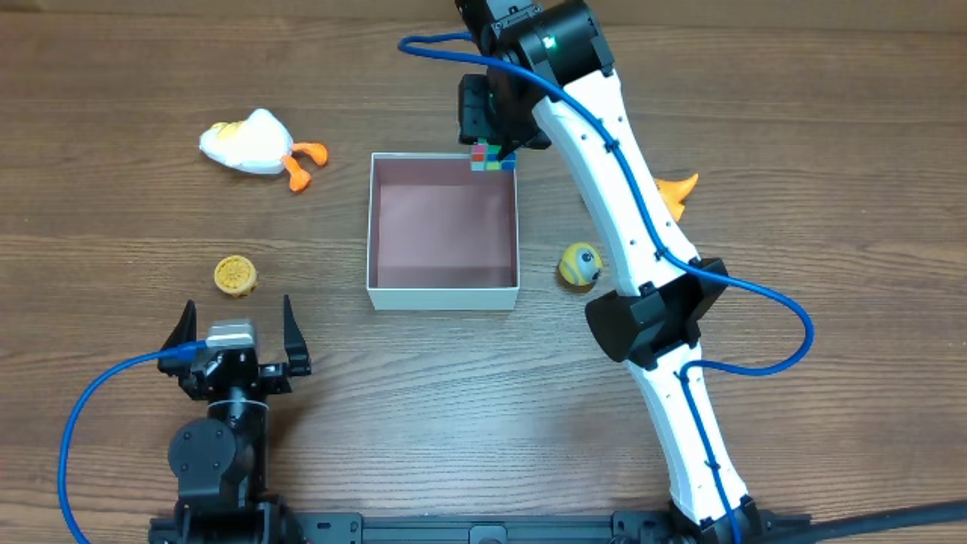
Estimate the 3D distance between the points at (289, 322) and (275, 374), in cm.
6.1
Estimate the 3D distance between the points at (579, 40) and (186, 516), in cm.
54.8
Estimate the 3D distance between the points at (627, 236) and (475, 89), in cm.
26.1
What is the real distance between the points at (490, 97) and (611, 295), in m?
0.228
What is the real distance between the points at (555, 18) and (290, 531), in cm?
55.6
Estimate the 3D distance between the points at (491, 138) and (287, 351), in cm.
30.5
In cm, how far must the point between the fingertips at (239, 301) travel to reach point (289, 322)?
7.1
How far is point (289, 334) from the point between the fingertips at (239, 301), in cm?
8.3
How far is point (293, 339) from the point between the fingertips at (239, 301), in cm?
9.1
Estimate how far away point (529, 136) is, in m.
0.723
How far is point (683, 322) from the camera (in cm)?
62.3
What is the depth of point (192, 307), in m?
0.743
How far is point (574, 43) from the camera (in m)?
0.544
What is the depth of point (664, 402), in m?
0.643
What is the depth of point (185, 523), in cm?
63.8
